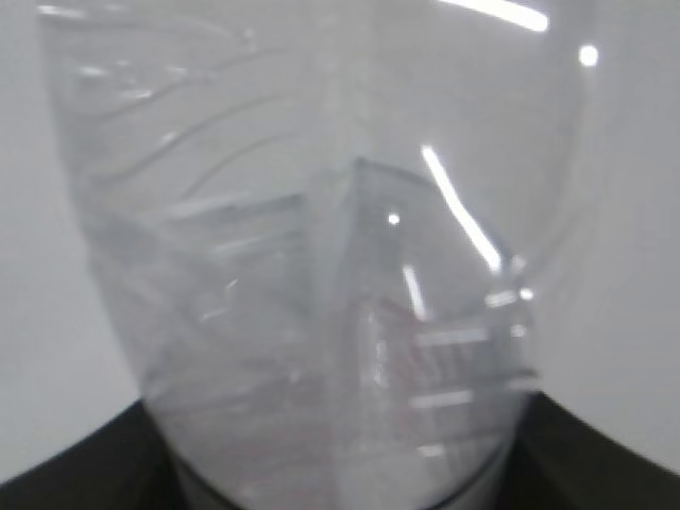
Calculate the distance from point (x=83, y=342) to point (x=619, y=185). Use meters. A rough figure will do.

approx. 0.33 m

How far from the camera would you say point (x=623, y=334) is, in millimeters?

approx. 292 mm

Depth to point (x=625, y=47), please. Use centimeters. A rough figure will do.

approx. 34 cm

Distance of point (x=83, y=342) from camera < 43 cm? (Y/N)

Y

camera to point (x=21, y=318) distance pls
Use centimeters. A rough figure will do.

approx. 30 cm

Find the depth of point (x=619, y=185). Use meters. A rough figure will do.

approx. 0.32 m

